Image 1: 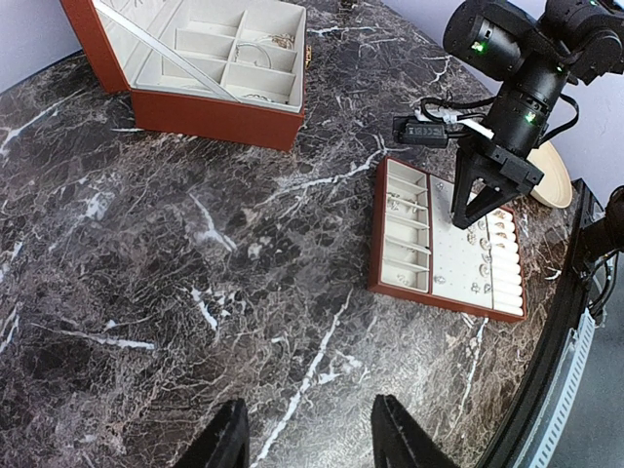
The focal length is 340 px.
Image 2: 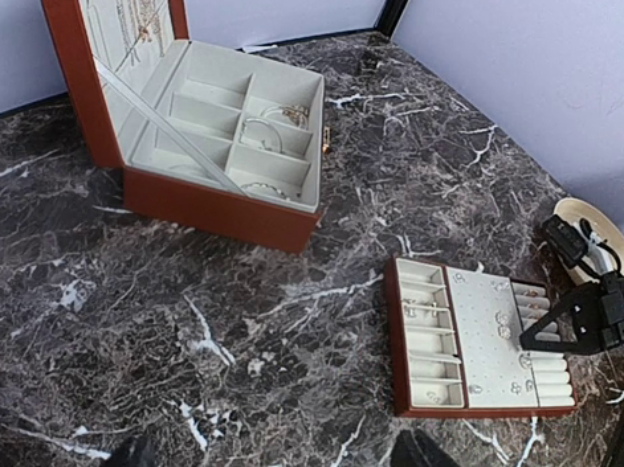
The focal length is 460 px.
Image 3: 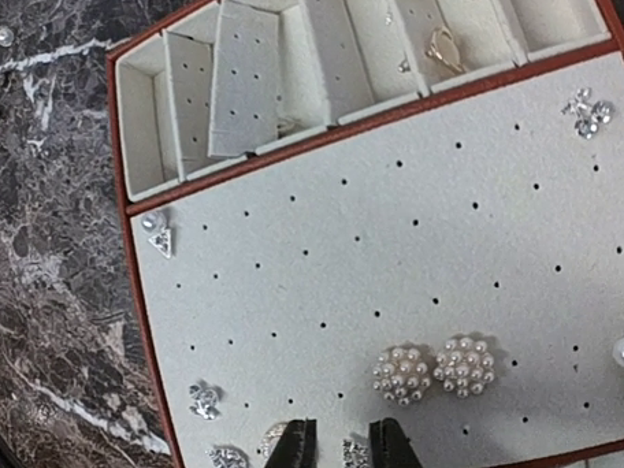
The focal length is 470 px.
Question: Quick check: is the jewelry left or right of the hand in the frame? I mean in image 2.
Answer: Left.

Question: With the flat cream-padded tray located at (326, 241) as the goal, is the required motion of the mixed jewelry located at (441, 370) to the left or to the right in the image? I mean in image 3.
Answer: Left.

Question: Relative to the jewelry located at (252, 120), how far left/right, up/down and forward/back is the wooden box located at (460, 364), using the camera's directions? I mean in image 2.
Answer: 18.7 centimeters right / 23.7 centimeters down / 12.5 centimeters back.

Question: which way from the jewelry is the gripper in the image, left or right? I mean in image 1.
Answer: Right.

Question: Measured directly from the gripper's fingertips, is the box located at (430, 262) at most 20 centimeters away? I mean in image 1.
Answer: No.

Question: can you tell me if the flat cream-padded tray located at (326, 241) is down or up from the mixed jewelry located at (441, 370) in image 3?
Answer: Up.

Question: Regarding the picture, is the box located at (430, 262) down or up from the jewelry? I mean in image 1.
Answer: Down.

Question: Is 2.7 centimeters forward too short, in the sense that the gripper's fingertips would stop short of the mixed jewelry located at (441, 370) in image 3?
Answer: No.

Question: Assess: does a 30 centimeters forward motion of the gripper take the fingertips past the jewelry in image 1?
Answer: No.

